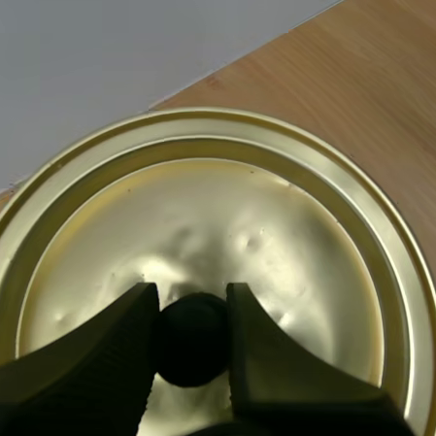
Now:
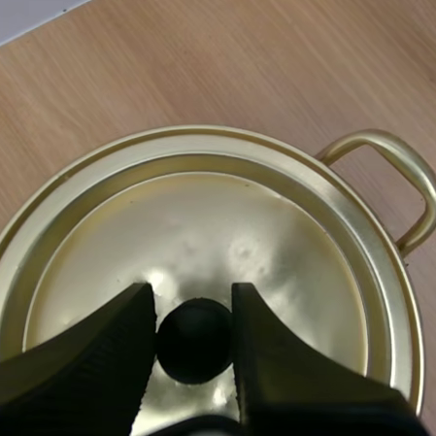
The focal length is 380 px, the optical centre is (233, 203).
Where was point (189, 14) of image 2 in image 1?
[232, 107]
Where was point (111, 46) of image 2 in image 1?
hidden
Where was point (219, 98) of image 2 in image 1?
hidden
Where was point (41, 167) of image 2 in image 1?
hidden
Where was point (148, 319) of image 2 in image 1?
on the gripper
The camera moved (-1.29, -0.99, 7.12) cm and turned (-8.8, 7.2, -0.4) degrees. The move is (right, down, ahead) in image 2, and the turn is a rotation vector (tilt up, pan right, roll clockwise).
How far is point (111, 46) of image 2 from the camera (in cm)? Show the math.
Same point in image 1: hidden, so can't triangulate
Depth by eye ≈ 25.6 cm
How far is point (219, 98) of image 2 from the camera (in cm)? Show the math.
Same point in image 1: hidden, so can't triangulate
Depth by eye ≈ 24.9 cm
